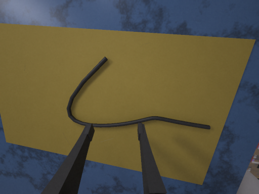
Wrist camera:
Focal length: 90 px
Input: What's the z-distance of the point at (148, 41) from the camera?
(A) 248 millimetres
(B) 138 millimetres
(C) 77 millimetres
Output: (B)
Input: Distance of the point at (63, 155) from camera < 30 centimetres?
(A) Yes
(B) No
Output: (A)
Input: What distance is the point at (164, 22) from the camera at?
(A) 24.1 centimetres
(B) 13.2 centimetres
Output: (B)
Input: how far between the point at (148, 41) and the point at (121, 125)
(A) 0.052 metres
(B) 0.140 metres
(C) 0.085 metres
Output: (B)
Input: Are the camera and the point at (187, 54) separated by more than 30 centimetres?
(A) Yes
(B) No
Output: (B)
